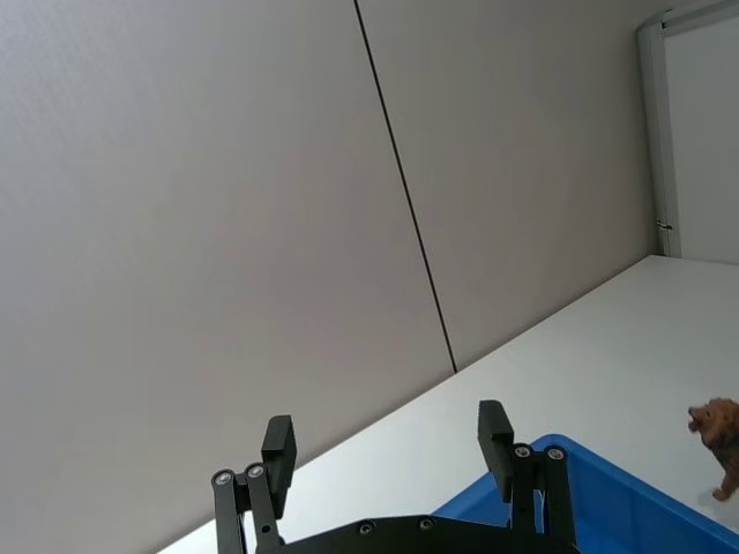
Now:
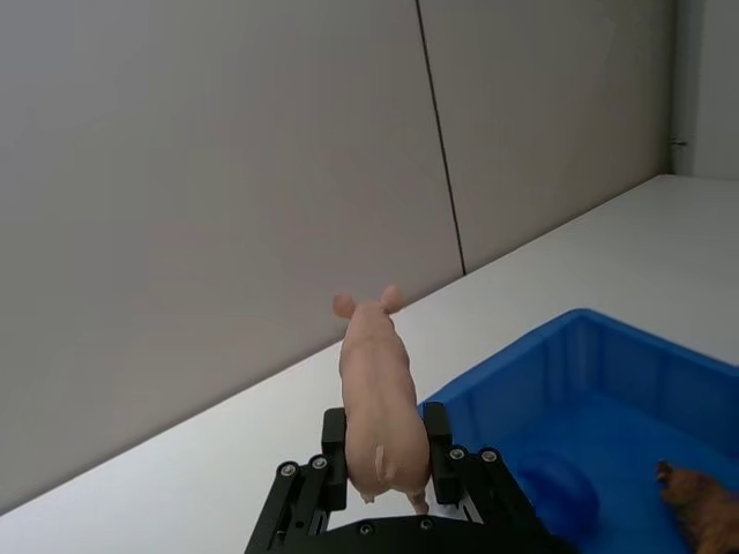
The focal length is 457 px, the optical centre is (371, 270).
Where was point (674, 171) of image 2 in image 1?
[664, 252]
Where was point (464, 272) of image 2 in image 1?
[455, 370]
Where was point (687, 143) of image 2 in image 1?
[672, 227]
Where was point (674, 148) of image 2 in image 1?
[661, 230]
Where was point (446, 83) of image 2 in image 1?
[423, 195]
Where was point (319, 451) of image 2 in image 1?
out of view
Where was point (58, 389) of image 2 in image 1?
[46, 521]
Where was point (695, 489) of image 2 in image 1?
out of view
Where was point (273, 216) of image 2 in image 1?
[259, 334]
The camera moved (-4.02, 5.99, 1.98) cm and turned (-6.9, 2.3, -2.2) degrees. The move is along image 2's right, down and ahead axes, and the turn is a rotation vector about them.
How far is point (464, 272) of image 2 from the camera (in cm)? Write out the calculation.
Match in image 1: (455, 370)
Lens distortion: small
With the camera's turn undone = (455, 370) rotated by (6.9, -2.3, 2.2) degrees = (432, 316)
Disparity in y = 316 − 272 = 44 px
Pixels from centre = 316 − 270 = 46 px
Depth = (focal length × move down − pixels from centre × move ahead) ÷ disparity = (457 × 5.99 − 46 × 1.98) ÷ 44 = (2737.43 − 91.08) ÷ 44 = 2646.35 ÷ 44 = 60.1 cm
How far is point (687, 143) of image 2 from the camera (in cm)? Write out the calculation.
Match in image 1: (672, 227)
Lens distortion: small
With the camera's turn undone = (672, 227) rotated by (6.9, -2.3, 2.2) degrees = (654, 184)
Disparity in y = 184 − 143 = 41 px
Pixels from centre = 184 − 270 = -86 px
Depth = (focal length × move down − pixels from centre × move ahead) ÷ disparity = (457 × 5.99 − (-86) × 1.98) ÷ 41 = (2737.43 − (-170.28)) ÷ 41 = 2907.71 ÷ 41 = 70.9 cm
